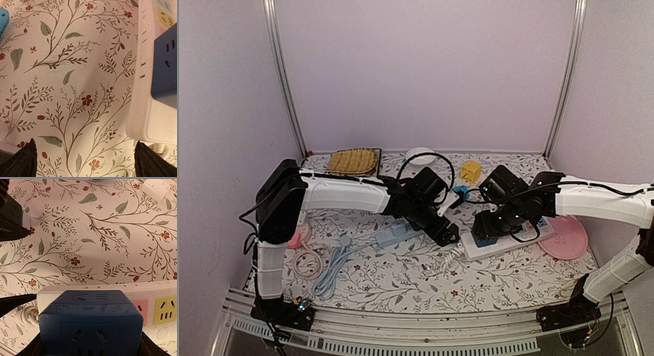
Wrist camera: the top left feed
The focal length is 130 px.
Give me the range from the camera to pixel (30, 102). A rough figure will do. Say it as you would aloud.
Fifteen centimetres
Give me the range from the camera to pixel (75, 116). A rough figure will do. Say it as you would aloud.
Fifteen centimetres
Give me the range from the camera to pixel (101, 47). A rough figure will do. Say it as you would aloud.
Eighteen centimetres
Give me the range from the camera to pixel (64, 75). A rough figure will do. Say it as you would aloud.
Sixteen centimetres
